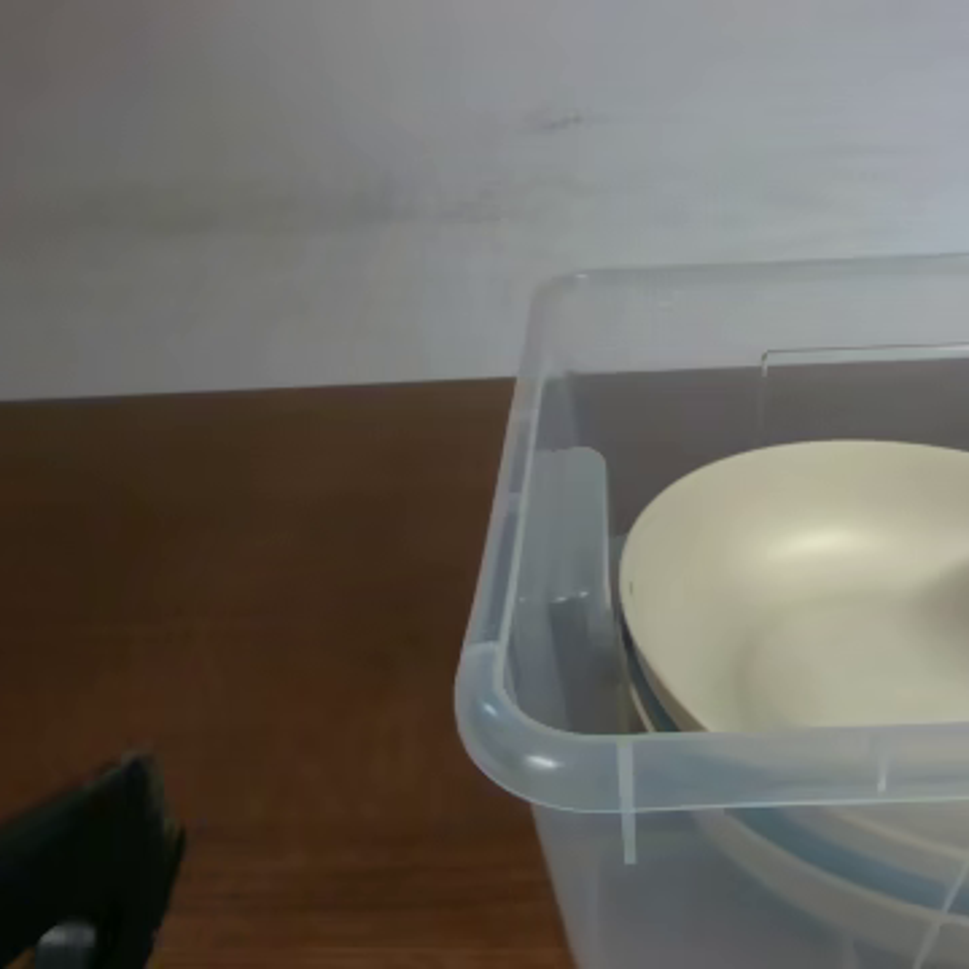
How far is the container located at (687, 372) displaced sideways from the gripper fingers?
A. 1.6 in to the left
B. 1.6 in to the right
B.
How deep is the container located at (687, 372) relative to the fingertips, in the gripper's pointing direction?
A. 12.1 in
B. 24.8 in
A.
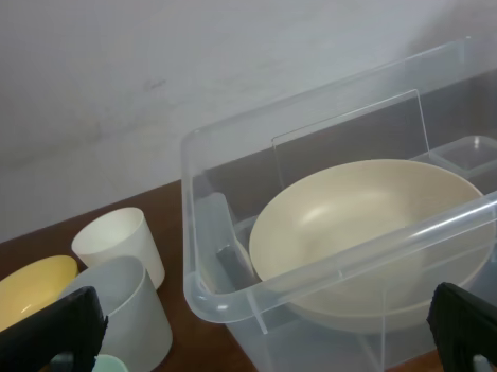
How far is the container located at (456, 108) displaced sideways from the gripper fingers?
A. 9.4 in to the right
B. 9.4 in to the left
A.
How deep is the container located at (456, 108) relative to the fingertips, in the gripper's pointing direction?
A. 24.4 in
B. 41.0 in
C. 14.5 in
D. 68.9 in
C.
